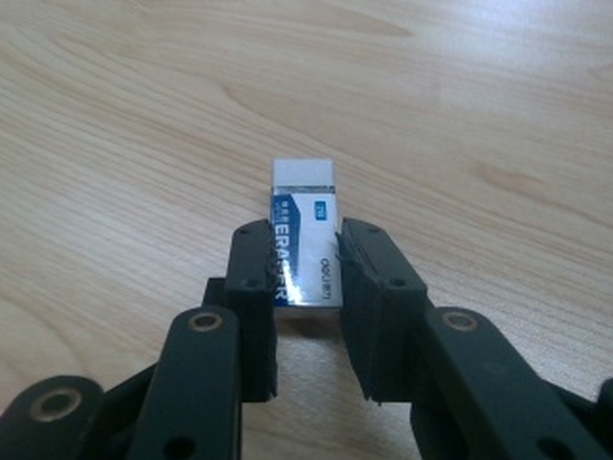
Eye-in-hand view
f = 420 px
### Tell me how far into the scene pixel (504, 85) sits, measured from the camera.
15.2cm

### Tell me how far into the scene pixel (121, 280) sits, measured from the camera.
11.8cm

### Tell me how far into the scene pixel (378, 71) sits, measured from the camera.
15.4cm

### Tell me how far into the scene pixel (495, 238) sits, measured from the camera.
12.6cm

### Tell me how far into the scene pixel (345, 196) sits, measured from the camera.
13.2cm

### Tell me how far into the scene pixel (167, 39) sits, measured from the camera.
16.2cm

